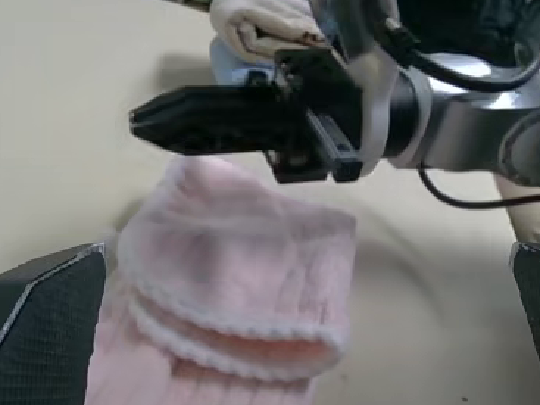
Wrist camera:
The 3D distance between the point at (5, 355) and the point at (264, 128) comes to 0.238 meters.
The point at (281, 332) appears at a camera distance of 0.276 meters.
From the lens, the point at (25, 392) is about 0.069 meters away.
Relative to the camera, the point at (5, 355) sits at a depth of 0.066 meters.
